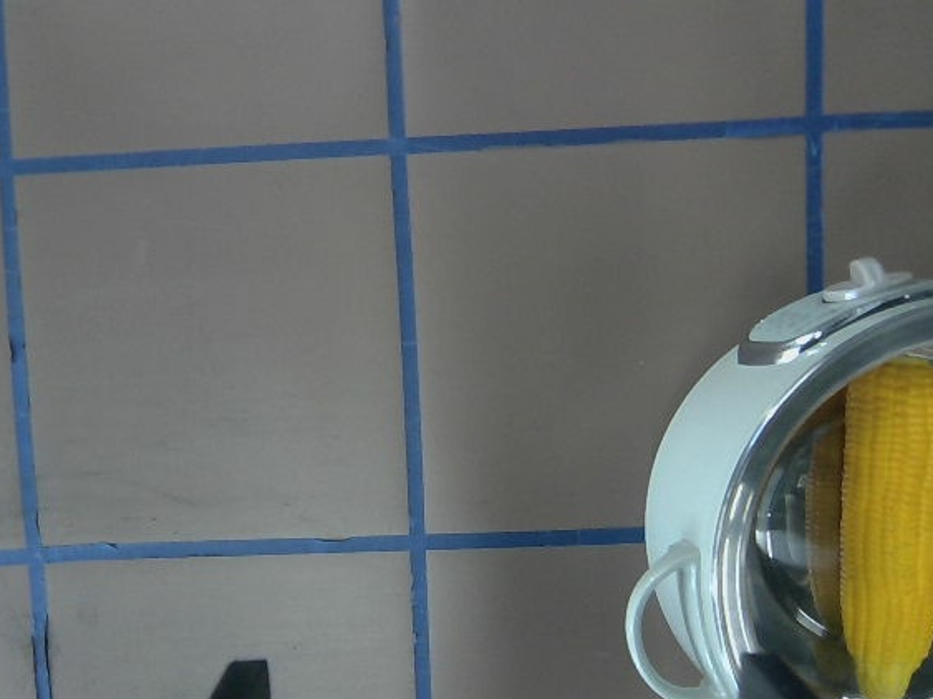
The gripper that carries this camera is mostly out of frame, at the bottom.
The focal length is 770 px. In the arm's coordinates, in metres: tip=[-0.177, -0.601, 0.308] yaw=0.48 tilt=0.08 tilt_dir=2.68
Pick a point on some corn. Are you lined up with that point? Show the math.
Corn: pixel (907, 404)
Spot straight below the gripper: (482, 473)
Offset right in the image ≈ 0.199 m
Offset up in the image ≈ 0.045 m
Image right, in the arm's axes = (cos(yaw), sin(yaw)) = (cos(0.48), sin(0.48)) = (0.887, 0.462)
Image up, in the arm's axes = (-sin(yaw), cos(yaw)) = (-0.462, 0.887)
Move = offset right × image right + offset up × image up = 0.199 × (0.887, 0.462) + 0.045 × (-0.462, 0.887) = (0.156, 0.132) m
Goal = tip + move = (-0.177, -0.601) + (0.156, 0.132) = (-0.021, -0.469) m
Distance to move = √(0.156² + 0.132²) = 0.204 m
Lined up (within 0.02 m)? 0.204 ≥ 0.02, so no
